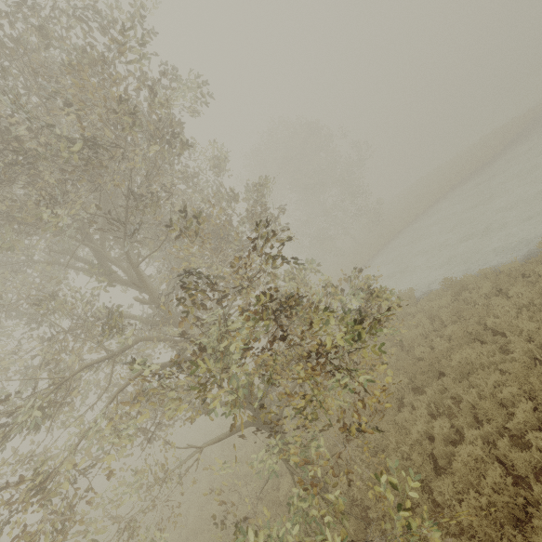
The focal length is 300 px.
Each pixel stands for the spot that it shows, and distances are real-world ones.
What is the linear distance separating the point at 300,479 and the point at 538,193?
59.5ft

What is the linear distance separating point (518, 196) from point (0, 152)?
2199 cm

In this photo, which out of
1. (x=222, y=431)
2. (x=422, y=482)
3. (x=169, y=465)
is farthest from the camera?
(x=169, y=465)

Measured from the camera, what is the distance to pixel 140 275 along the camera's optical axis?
24.6 ft

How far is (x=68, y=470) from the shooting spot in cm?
556

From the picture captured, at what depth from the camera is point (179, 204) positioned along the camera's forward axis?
9.33 m

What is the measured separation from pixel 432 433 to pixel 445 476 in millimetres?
1430

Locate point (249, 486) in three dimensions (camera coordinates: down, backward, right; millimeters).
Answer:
(7643, -10724, -760)

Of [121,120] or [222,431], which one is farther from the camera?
[222,431]

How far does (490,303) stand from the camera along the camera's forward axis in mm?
9532

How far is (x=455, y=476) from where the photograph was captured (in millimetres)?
5945

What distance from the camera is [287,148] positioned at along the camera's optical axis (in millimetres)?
33256

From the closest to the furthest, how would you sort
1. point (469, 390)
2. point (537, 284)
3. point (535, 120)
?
point (469, 390) → point (537, 284) → point (535, 120)

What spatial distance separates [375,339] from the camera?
4.68 meters

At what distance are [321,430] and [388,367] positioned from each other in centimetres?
520

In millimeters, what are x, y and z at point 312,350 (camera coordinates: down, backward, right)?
(1239, -4721, 659)

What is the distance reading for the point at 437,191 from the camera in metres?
30.6

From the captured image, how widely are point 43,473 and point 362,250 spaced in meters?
30.9

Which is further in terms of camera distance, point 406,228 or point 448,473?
point 406,228

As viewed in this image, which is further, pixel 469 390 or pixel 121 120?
pixel 469 390

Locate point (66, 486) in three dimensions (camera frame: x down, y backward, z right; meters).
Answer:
(3.36, -4.69, -3.19)

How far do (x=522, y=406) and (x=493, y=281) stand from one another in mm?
5551
